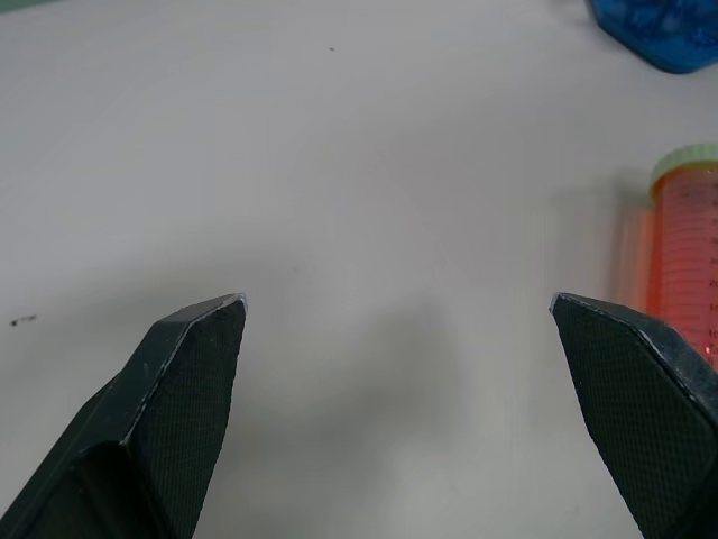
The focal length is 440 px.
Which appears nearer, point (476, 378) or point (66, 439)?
point (66, 439)

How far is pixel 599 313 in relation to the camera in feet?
0.265

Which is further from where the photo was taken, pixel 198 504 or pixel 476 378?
pixel 476 378

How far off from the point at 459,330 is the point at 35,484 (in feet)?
0.407

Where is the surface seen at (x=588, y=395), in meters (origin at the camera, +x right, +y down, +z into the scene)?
(0.045, 0.025, 0.086)

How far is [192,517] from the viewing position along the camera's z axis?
0.069m

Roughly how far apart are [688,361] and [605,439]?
2.4cm

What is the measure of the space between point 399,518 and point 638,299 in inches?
4.74

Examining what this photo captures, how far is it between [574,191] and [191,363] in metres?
0.182

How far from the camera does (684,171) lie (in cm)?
17.2

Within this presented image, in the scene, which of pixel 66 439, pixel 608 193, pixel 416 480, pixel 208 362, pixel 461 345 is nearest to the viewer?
pixel 66 439

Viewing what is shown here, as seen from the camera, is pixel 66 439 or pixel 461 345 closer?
pixel 66 439

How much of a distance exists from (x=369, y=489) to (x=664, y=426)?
78mm

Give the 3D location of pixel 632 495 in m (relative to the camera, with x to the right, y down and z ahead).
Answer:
(0.045, 0.037, 0.072)

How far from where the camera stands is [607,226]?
0.607 ft

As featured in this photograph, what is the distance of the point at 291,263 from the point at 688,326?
136mm

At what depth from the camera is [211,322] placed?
0.081m

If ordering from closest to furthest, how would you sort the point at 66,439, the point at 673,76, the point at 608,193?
the point at 66,439 < the point at 608,193 < the point at 673,76

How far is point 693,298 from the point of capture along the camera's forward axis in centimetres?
14.5

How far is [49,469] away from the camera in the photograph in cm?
5.3

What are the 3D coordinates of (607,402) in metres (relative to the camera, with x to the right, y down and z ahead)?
(0.045, 0.024, 0.079)

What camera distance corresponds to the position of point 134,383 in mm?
62

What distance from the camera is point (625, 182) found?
0.648 ft
